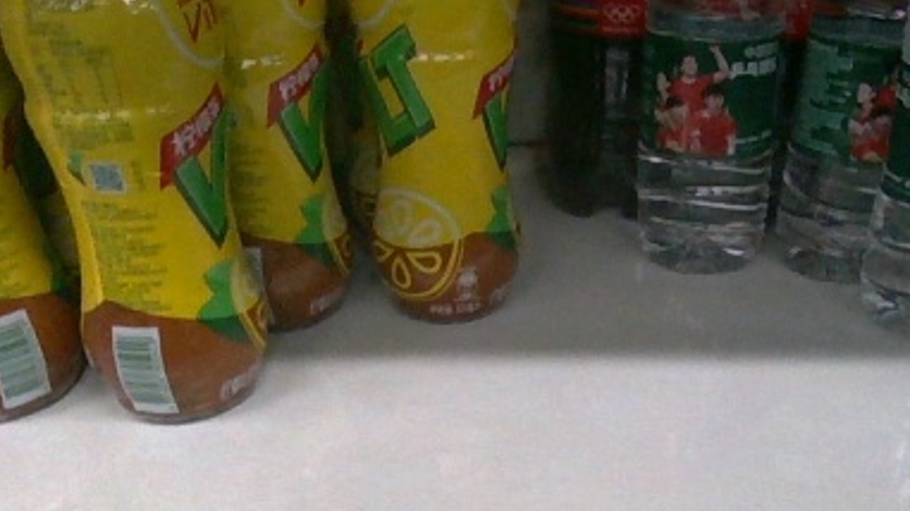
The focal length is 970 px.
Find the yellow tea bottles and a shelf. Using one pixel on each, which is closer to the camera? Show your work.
Yellow tea bottles: at (134, 125), depth ≈ 30.2 cm
Shelf: at (538, 423), depth ≈ 36.9 cm
Comparison: 30.2 < 36.9
Closer to the camera: yellow tea bottles
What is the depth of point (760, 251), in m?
0.500
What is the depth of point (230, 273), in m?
0.350
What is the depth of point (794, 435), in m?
0.361
